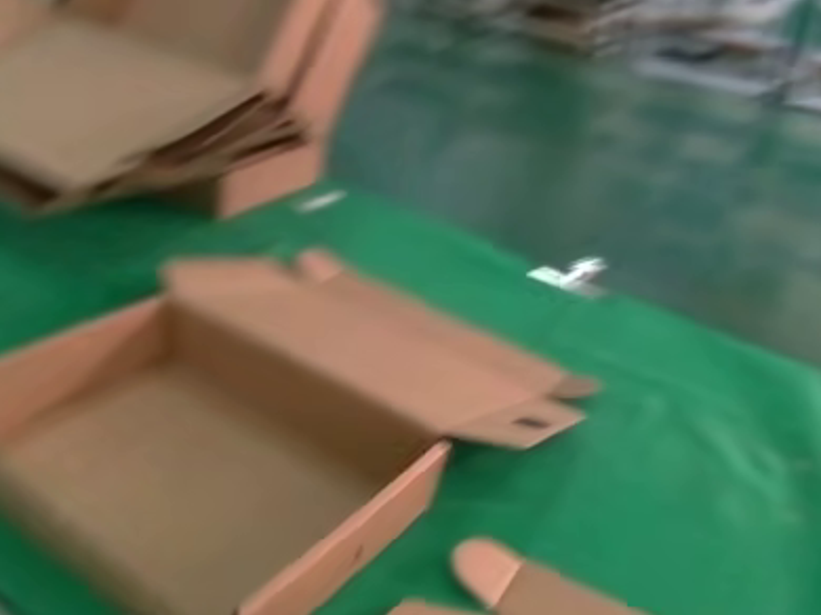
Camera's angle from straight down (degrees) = 61
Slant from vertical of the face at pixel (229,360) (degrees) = 9
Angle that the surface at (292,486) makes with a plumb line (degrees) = 89
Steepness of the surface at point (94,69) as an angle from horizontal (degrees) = 13
